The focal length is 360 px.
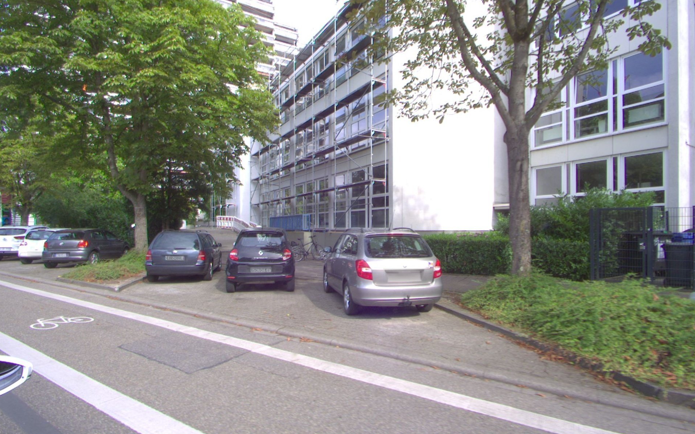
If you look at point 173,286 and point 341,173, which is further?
point 341,173

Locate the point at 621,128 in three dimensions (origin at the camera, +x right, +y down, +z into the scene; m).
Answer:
(10.75, -3.34, 14.09)

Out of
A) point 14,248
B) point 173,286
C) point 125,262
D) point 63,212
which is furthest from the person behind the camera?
point 63,212

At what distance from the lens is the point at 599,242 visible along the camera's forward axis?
9227 millimetres

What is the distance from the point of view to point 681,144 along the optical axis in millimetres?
12497

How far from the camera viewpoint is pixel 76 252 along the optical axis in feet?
43.8

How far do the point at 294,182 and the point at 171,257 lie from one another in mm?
15211

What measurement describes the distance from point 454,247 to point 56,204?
29.8m

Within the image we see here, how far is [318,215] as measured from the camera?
21.3m

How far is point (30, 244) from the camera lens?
15058 mm

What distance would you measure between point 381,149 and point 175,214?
40.6 feet

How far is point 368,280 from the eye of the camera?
570 cm

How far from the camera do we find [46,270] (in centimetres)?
1253

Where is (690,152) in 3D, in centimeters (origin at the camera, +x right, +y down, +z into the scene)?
(1237, -225, 1291)

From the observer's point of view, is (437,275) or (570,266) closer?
(437,275)

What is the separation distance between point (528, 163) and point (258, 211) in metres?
26.6

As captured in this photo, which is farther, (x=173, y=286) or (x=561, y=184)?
(x=561, y=184)

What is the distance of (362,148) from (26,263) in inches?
602

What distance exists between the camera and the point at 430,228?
52.5ft

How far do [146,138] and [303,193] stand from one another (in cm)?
1229

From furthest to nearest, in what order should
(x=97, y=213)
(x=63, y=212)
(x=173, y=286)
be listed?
1. (x=63, y=212)
2. (x=97, y=213)
3. (x=173, y=286)

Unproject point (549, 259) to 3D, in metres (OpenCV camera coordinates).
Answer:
(5.52, 1.13, 9.74)

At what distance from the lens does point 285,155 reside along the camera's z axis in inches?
1032
